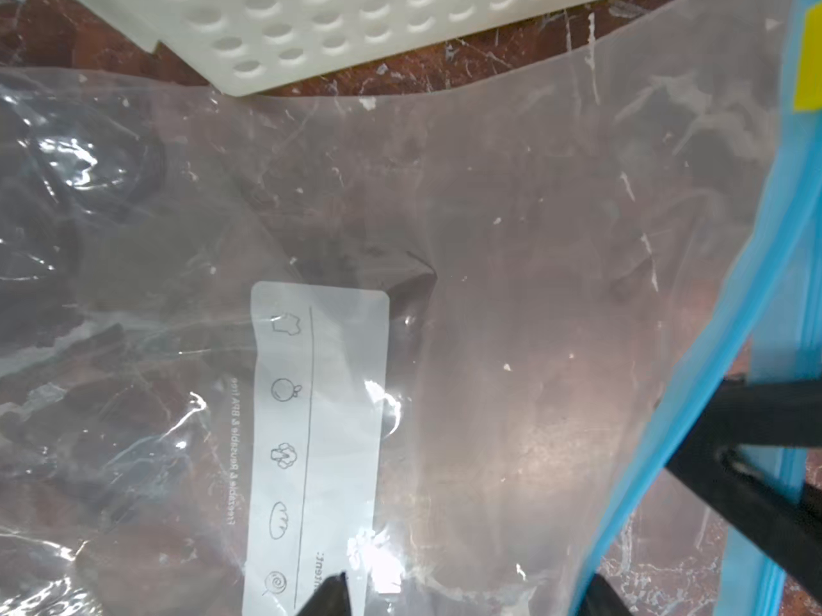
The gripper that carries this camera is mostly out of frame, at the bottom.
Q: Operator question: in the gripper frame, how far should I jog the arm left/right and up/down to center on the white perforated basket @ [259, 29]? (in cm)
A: 5.8 cm to the left, 11.0 cm up
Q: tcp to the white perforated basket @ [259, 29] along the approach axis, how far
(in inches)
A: 3.4 in
